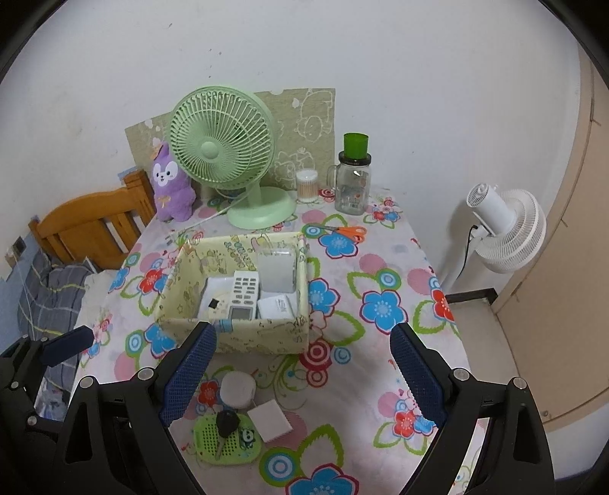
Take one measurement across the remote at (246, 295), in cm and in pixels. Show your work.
Physical size: about 4.4 cm
Opposite edges: (230, 294), (258, 297)
Size in pixels = sqrt((258 - 230)^2 + (297 - 294)^2) = 28 px
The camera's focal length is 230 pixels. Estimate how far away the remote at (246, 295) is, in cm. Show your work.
Depth = focal length * physical size / size in pixels = 230 * 4.4 / 28 = 36.1 cm
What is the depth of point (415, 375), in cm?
8.0
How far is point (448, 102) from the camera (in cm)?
44.0
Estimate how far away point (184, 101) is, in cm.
29.5
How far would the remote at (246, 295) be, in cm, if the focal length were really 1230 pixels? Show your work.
Depth = focal length * physical size / size in pixels = 1230 * 4.4 / 28 = 193.3 cm
